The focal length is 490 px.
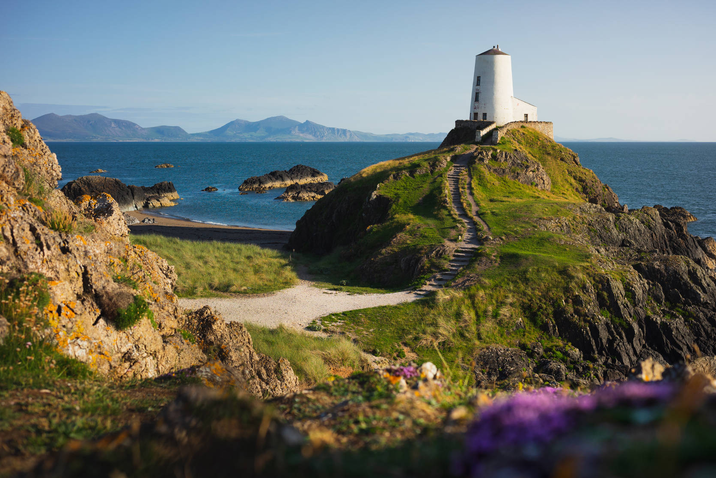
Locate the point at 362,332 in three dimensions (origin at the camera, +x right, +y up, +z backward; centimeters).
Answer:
(20, -407, -2148)

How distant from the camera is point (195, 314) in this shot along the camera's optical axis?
1436cm

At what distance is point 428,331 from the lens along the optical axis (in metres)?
21.9

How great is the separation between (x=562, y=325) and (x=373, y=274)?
39.5 feet

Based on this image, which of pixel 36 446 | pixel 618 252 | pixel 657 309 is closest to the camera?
pixel 36 446

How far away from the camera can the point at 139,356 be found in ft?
35.6

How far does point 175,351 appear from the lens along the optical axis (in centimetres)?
1201

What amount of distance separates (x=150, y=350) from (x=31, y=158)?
628 cm

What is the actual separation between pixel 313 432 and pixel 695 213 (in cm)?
8542

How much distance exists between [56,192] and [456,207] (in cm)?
3097

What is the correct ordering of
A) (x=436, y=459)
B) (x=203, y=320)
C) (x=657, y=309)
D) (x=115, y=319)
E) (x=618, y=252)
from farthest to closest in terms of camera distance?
1. (x=618, y=252)
2. (x=657, y=309)
3. (x=203, y=320)
4. (x=115, y=319)
5. (x=436, y=459)

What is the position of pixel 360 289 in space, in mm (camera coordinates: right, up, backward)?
(149, -2930, -28781)

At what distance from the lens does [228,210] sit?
79224 mm

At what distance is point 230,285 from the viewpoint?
29125 millimetres

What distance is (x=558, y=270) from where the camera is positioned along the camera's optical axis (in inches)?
1036

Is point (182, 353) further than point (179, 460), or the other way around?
point (182, 353)

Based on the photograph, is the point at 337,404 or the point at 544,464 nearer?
the point at 544,464

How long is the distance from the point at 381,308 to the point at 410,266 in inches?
260

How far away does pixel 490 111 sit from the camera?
58533 mm

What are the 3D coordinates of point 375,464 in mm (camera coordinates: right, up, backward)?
(163, -2038, -4479)

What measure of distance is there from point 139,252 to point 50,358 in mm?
8036

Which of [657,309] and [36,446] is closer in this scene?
[36,446]

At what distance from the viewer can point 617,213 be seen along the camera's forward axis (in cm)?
4045
